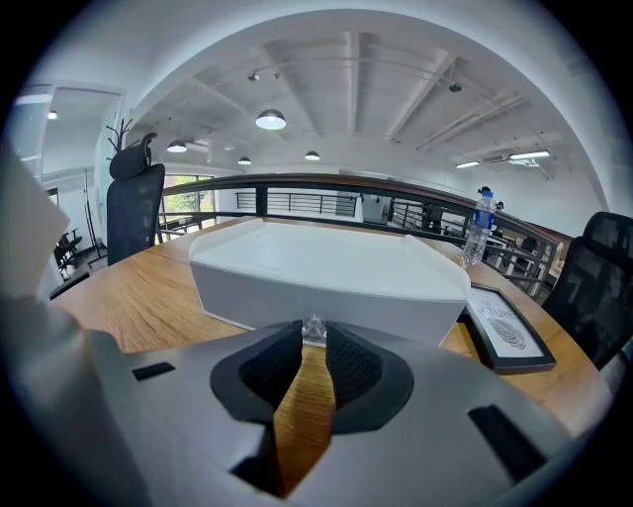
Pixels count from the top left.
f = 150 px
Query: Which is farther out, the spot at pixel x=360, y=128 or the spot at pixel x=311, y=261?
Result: The spot at pixel x=360, y=128
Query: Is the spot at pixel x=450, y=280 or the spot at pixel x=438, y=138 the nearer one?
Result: The spot at pixel x=450, y=280
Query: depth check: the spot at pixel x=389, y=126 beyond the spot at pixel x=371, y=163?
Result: Nope
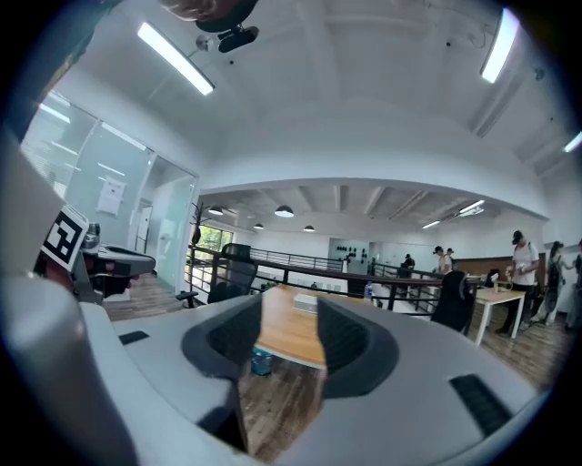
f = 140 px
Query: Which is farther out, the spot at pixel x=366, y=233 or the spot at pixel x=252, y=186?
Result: The spot at pixel x=366, y=233
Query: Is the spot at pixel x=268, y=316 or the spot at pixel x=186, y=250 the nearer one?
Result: The spot at pixel x=268, y=316
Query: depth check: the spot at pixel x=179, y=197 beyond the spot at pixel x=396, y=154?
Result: Yep
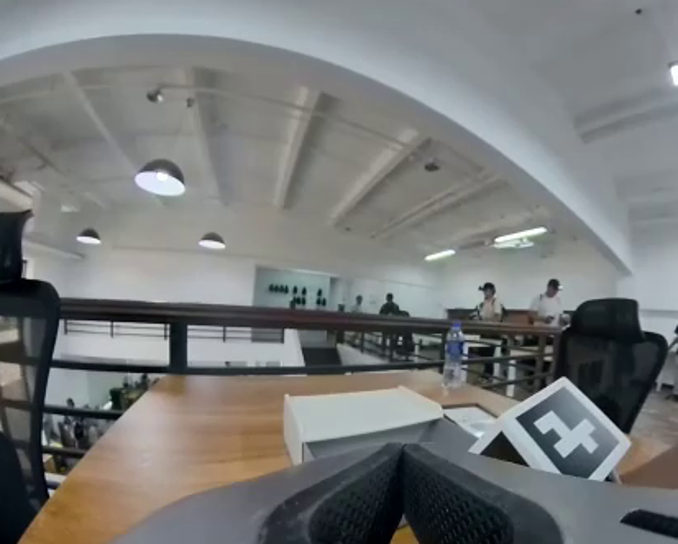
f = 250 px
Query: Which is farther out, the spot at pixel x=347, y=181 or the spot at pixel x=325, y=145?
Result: The spot at pixel x=347, y=181
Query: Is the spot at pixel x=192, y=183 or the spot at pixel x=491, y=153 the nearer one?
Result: The spot at pixel x=491, y=153
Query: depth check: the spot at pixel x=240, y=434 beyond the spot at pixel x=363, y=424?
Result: Yep
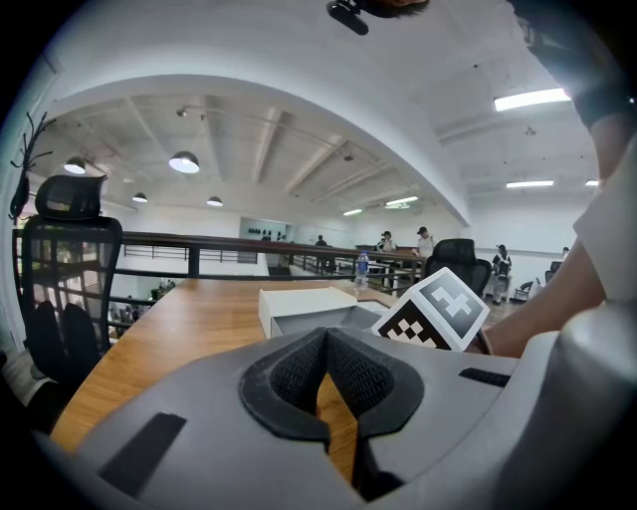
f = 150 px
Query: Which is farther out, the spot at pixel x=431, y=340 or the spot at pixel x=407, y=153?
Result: The spot at pixel x=407, y=153
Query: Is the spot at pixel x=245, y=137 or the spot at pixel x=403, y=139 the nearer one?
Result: The spot at pixel x=403, y=139
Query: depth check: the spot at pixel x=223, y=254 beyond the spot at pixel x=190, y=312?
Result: Yep
